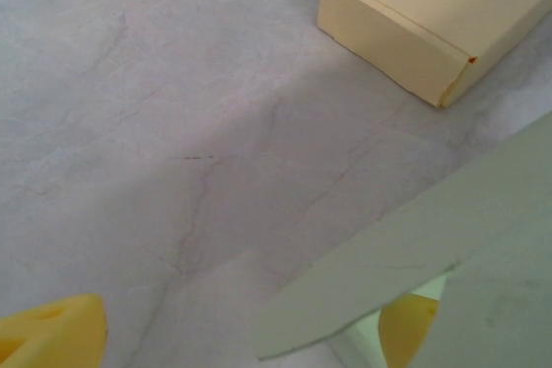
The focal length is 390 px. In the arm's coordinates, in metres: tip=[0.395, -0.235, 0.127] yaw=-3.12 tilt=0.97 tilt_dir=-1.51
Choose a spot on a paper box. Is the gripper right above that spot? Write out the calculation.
Paper box: pixel (432, 4)
Going straight down, the gripper lands at: (252, 350)
Gap right in the image ≈ 0.109 m
Gap up in the image ≈ 0.177 m
Image right, in the arm's axes = (cos(yaw), sin(yaw)) = (cos(-3.12), sin(-3.12)) = (-1.000, -0.022)
Image up, in the arm's axes = (-sin(yaw), cos(yaw)) = (0.022, -1.000)
Move = gap right · image right + gap up · image up = 0.109 · (-1.000, -0.022) + 0.177 · (0.022, -1.000) = (-0.105, -0.179) m
Target = tip + move = (0.395, -0.235) + (-0.105, -0.179) = (0.290, -0.414) m
Length of the move = √((-0.105)² + (-0.179)²) = 0.208 m
Lined up (within 0.02 m)? 0.208 ≥ 0.02, so no
